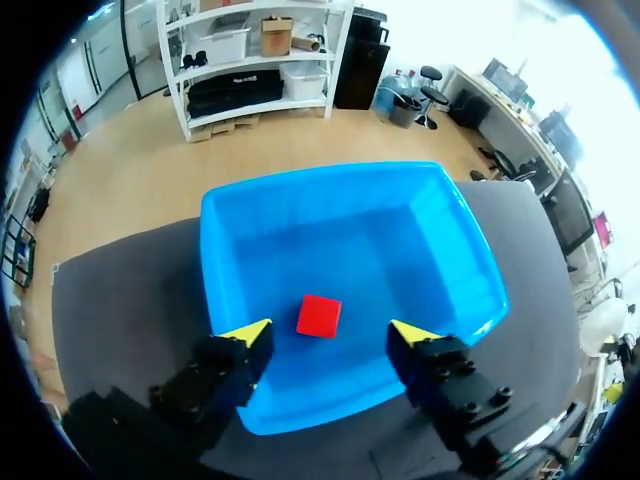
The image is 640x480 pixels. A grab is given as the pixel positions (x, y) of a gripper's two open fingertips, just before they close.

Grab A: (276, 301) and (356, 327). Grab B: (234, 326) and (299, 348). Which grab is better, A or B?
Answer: A

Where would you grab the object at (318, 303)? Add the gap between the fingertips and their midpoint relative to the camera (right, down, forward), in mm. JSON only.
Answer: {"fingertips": [[286, 311], [345, 325]], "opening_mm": 51, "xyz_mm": [-11, 62, 168]}

